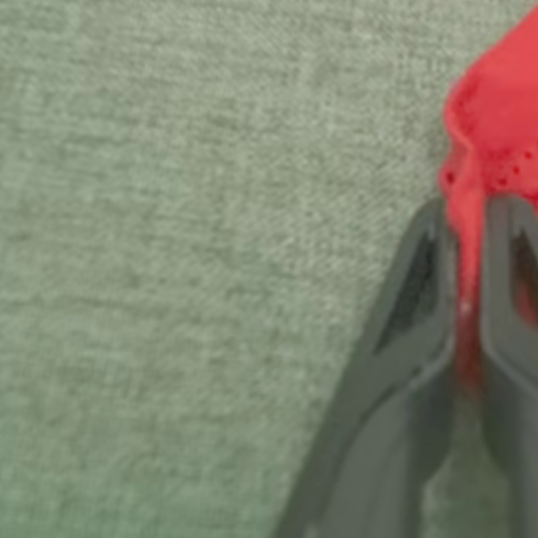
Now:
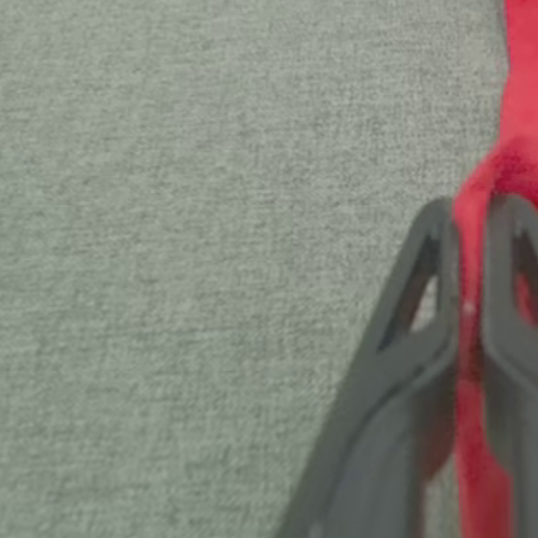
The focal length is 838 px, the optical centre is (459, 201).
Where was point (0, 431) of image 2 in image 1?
out of view
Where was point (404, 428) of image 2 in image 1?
on the gripper
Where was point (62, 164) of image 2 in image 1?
out of view
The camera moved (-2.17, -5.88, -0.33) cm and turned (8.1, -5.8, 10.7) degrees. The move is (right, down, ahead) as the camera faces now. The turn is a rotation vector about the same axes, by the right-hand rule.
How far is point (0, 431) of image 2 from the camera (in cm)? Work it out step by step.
In image 1: out of view, so can't triangulate
Estimated depth ~ 13.9 cm
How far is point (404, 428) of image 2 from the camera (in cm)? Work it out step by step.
In image 1: it moves with the camera, so can't triangulate
Estimated depth ~ 7.3 cm
